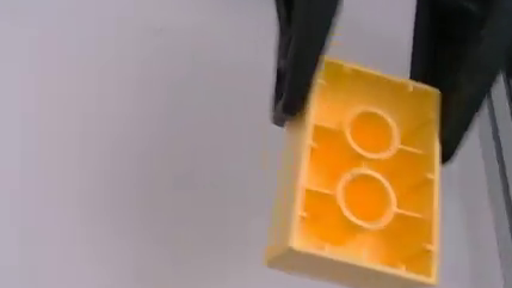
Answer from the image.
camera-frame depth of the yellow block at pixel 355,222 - 3.8 inches
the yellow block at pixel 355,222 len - 1.9 inches
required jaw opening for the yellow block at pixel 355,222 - 1.4 inches
